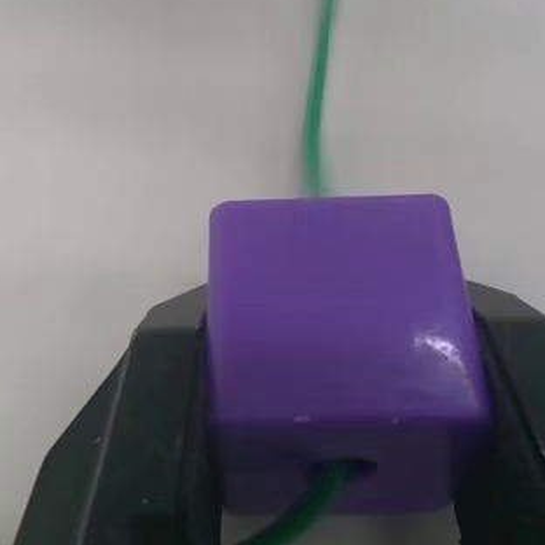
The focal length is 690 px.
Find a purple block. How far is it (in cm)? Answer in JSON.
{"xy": [341, 327], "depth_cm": 7.3}
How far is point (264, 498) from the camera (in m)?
0.082
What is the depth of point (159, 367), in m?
0.071
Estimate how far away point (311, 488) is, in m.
0.078
